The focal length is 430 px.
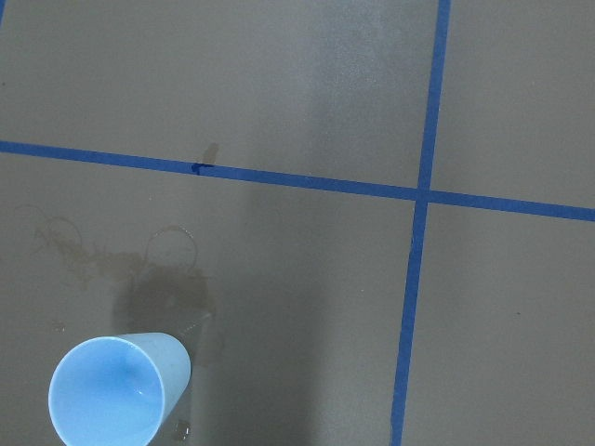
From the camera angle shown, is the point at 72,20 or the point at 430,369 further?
the point at 72,20

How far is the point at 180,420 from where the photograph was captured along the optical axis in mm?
350

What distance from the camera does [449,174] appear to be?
35.1 centimetres

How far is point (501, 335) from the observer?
0.337 meters

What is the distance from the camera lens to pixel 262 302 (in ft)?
1.157

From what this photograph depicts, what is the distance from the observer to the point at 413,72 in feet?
1.181

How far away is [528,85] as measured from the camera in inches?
13.86

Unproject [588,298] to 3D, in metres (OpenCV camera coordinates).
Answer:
(0.227, 0.061, 0.335)

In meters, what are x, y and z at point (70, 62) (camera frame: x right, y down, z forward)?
(-0.204, -0.142, 0.383)

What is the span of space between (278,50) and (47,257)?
267 mm

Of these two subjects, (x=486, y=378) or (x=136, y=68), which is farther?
(x=136, y=68)

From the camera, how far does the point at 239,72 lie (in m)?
0.371

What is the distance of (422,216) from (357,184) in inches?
2.32

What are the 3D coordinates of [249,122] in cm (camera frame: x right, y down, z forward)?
(-4.1, -8.5, 36.7)

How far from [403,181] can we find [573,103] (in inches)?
5.98

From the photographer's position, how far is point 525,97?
1.153 ft

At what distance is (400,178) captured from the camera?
13.91 inches

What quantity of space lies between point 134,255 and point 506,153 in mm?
320

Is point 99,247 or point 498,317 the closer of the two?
point 498,317

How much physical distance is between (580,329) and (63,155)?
451 millimetres

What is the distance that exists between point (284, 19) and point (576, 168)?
0.891 ft
